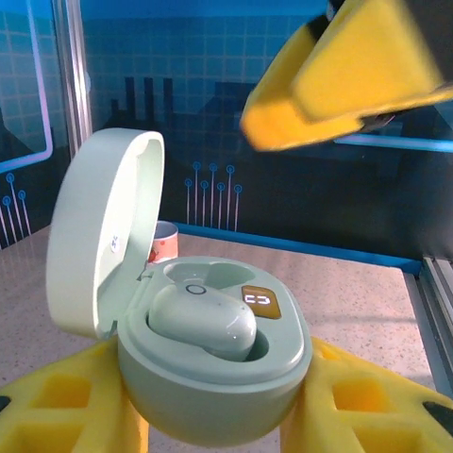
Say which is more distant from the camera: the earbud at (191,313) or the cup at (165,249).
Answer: The cup
